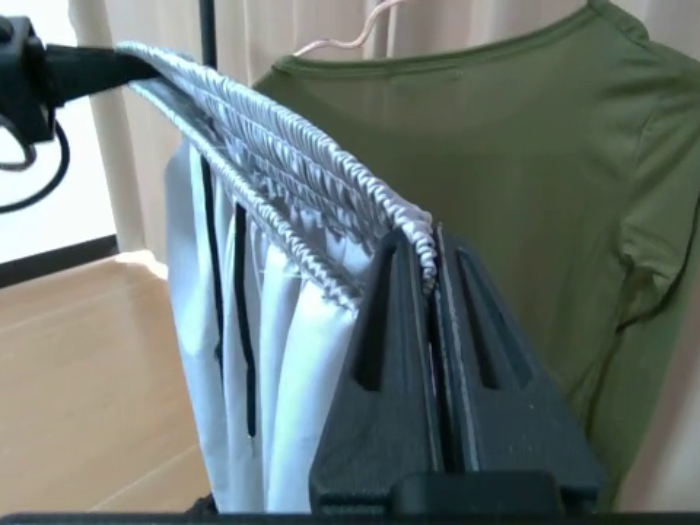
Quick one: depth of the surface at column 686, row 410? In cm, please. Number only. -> 59.0
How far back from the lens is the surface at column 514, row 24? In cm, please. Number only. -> 51.8
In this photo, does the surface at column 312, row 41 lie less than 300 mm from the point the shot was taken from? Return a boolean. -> false
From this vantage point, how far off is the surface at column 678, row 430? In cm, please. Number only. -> 60.7
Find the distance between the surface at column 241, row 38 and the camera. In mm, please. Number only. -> 742
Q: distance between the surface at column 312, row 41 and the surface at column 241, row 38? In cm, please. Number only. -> 13.5
